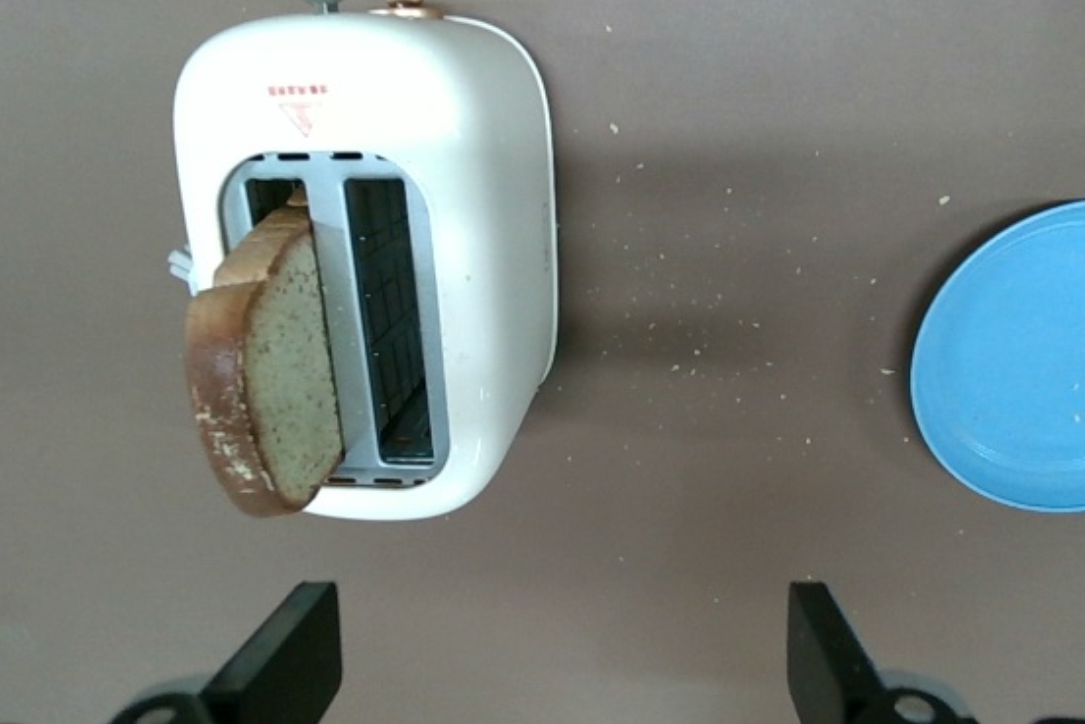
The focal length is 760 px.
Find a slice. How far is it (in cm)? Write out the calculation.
Location: (258, 340)
Opposite edges: (241, 241), (279, 514)
Apparent span = √((279 − 241)² + (514 − 241)²) = 276 px
Real span ≈ 10.2 cm
Distance from the camera = focal length × real span / apparent span = 760 × 10.2 / 276 = 28.1 cm
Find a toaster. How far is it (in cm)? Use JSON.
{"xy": [405, 116], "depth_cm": 28.9}
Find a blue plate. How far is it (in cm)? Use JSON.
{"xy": [1072, 381], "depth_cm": 46.6}
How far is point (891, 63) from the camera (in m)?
0.421
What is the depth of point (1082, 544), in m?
0.509
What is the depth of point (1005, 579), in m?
0.523
